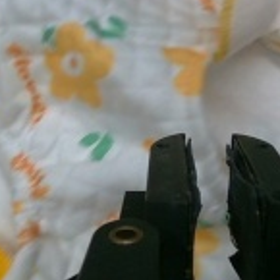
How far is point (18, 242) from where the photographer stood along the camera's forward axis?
0.461 ft

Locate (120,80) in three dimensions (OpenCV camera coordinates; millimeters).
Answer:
(-6, -19, 132)

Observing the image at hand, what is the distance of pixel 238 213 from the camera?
86mm

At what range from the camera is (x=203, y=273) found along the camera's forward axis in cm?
13.6

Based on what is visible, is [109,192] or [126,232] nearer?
[126,232]

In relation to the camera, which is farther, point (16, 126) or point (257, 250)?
point (16, 126)

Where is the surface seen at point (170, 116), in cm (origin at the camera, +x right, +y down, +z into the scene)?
(0.9, -0.7, 12.6)

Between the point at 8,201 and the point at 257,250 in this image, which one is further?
the point at 8,201

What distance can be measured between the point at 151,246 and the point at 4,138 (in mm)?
104

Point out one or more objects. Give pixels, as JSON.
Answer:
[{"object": "quilted cloth", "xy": [70, 56]}]

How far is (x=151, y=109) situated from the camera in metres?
0.126

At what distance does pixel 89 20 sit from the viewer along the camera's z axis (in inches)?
6.08

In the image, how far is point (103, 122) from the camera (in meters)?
0.134

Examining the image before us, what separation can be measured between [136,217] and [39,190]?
0.064m

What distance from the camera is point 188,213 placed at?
0.241ft

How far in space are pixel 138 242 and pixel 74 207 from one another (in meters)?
0.067

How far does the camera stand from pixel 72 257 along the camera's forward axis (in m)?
0.133

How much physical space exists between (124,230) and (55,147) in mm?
74
